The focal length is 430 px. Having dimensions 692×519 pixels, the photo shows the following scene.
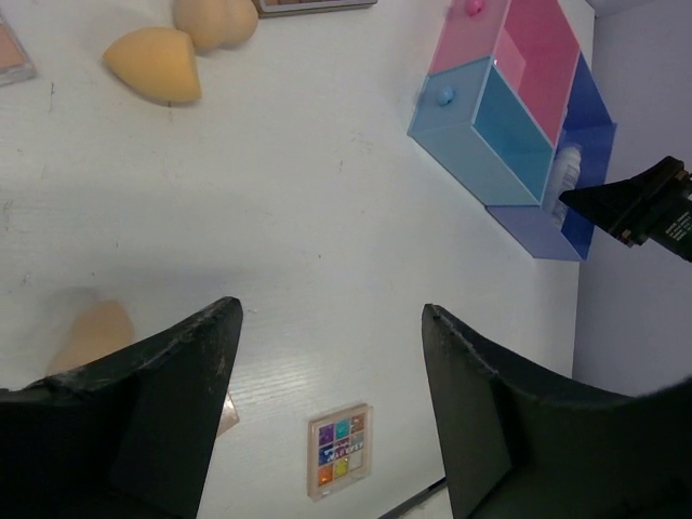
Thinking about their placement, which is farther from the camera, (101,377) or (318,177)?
(318,177)

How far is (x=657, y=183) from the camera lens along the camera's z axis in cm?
45.5

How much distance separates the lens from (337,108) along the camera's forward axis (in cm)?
37.0

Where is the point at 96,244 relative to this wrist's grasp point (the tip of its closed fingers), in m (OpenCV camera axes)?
(-0.144, -0.028, 0.104)

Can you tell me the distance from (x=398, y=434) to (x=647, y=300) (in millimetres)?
557

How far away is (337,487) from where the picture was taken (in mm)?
402

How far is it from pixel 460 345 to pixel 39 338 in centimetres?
24.4

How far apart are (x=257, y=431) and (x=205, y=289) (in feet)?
0.414

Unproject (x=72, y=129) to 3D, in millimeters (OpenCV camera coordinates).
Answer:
(-157, -77, 242)

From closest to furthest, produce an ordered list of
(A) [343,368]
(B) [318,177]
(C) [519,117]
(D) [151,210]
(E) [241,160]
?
(D) [151,210], (E) [241,160], (B) [318,177], (A) [343,368], (C) [519,117]

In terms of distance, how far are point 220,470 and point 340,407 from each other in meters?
0.122

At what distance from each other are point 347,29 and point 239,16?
0.130 metres

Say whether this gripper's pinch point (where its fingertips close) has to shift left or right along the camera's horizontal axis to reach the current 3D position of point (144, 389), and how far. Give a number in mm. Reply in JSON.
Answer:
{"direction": "left", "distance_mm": 33}

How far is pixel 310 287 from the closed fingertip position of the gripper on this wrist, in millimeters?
216

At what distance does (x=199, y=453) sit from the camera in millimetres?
111

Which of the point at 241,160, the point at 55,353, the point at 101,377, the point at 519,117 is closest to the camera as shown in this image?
the point at 101,377

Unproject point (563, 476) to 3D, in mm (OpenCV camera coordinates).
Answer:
(29, 29, 57)

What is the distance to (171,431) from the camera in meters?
0.093

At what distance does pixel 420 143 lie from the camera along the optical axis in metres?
0.440

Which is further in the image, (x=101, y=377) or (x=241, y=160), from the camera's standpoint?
(x=241, y=160)

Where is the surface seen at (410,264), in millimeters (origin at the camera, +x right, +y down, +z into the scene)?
(68, 1, 449)

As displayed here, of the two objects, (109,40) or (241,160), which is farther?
(241,160)

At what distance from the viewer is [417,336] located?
46.7 centimetres

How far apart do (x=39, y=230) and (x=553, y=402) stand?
26.9cm

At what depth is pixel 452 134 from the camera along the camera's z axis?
1.328ft

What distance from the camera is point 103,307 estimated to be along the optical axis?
0.798 feet

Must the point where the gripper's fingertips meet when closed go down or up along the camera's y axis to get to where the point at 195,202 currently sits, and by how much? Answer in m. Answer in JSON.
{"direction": "up", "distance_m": 0.059}
